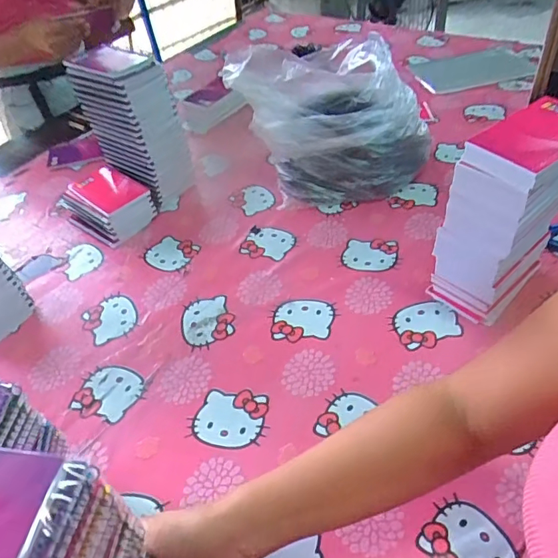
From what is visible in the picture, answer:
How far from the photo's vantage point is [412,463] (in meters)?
0.368

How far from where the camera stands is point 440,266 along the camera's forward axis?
1.985ft

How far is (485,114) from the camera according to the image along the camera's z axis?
0.967m

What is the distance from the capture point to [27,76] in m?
1.239

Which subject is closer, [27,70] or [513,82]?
[513,82]

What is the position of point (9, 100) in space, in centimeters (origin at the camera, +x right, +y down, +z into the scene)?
(-68.8, -45.5, 123.6)

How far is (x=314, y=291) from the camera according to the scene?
26.87 inches

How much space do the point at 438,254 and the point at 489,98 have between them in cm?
59.9

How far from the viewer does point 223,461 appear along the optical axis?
0.519m

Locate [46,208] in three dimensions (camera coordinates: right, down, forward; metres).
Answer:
(-0.429, -0.130, 0.895)

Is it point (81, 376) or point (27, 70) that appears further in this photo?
point (27, 70)

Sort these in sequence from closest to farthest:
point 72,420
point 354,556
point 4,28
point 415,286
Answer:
point 354,556
point 72,420
point 415,286
point 4,28

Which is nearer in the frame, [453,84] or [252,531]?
[252,531]

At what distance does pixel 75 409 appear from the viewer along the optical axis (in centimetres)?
58.4

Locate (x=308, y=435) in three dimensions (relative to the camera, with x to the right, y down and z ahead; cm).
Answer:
(3.3, 17.2, 53.2)

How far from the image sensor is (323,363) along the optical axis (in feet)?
1.950

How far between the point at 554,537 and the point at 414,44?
4.038ft

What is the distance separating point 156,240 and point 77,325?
0.614ft

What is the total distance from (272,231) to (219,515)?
19.40 inches

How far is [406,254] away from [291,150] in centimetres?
25.0

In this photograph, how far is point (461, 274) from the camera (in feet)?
1.920

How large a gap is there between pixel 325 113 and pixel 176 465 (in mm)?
534

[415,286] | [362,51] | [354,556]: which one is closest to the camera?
[354,556]
